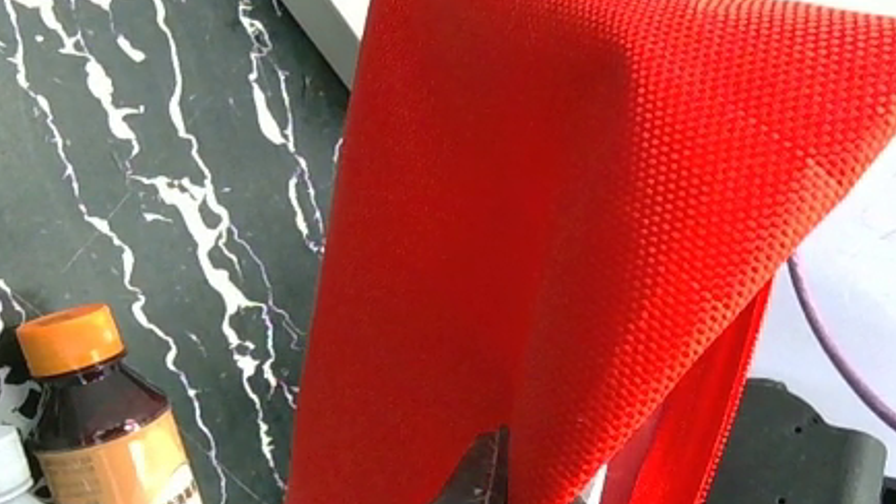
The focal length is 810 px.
Input: Hey, which is nearer the camera, the orange cap or the red fabric?
Output: the red fabric
Input: the orange cap how wide
[m]
Output: 0.019 m
Input: Give an estimate of the distance between the red fabric at pixel (597,143) and the orange cap at pixel (71,339). [m]
Output: 0.220 m
